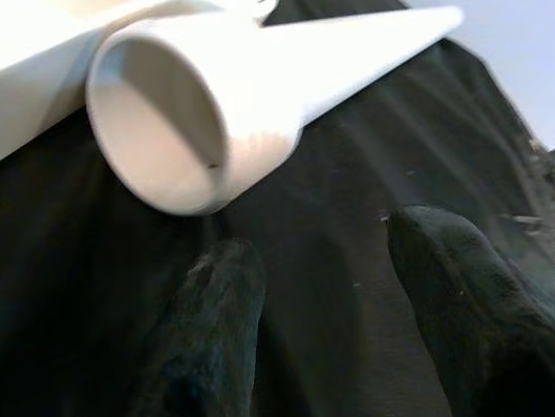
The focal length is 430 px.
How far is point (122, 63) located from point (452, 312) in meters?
0.11

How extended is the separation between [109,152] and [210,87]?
0.04 metres

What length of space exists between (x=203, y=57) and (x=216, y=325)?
0.07 meters

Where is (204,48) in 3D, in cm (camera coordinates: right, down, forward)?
(-1.9, -4.2, 11.0)

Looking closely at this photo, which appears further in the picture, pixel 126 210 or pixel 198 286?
pixel 126 210

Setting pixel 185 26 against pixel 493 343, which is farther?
pixel 185 26

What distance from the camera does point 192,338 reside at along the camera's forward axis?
0.07 m

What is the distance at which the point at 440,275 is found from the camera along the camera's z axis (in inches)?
2.86

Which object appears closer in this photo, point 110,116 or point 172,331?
point 172,331

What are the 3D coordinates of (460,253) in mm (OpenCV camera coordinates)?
(30, 7, 70)

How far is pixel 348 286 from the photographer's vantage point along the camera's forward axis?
5.92 inches

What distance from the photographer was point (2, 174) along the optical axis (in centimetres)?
12.3

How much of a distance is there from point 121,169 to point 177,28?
0.147ft

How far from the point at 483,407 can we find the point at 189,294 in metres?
0.05

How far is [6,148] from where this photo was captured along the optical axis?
119mm

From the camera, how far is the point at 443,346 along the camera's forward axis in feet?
0.24

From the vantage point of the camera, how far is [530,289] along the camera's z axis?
61mm

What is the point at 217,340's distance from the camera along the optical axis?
0.07m

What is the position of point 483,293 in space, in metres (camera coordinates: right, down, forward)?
(0.030, 0.013, 0.063)

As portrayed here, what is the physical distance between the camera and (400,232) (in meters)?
0.09

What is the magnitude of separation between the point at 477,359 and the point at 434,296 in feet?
0.05
